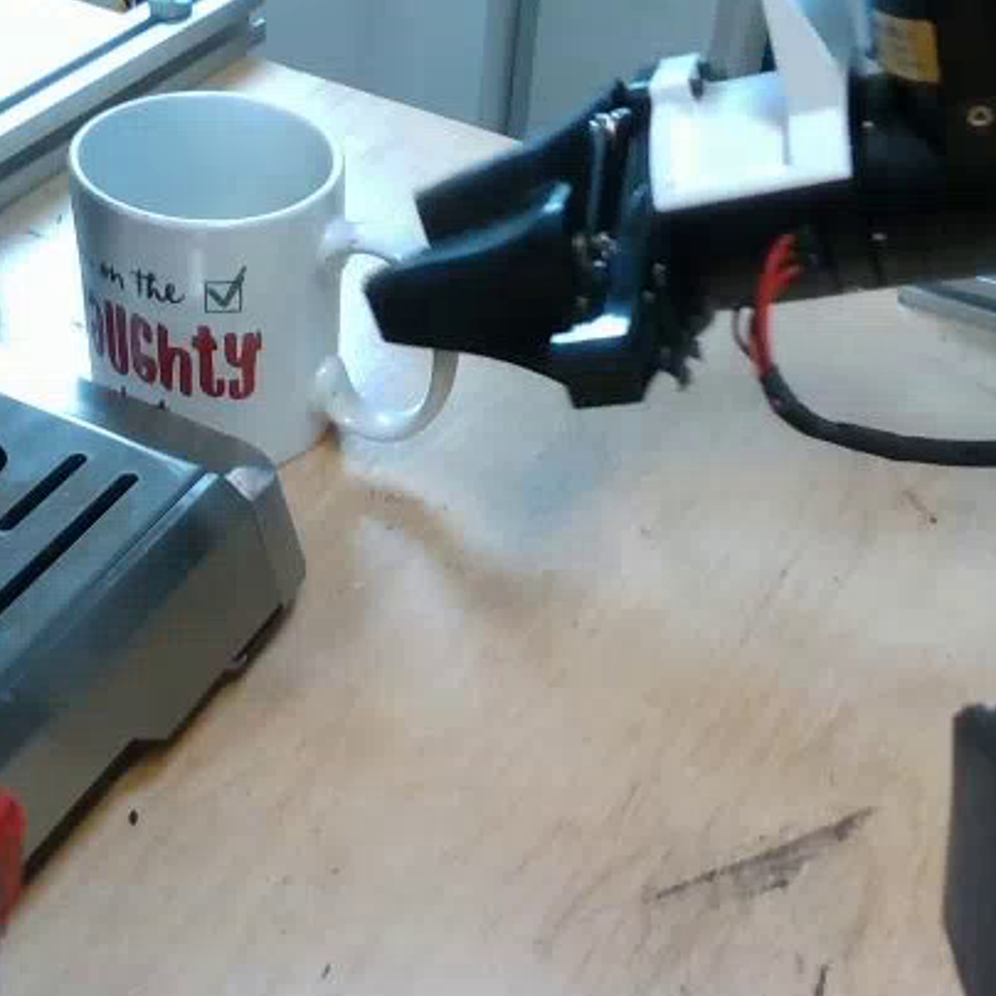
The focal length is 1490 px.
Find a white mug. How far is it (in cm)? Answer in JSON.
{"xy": [218, 242], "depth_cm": 41.6}
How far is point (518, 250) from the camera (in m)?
0.39
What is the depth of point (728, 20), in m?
1.31
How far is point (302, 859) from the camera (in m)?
0.37
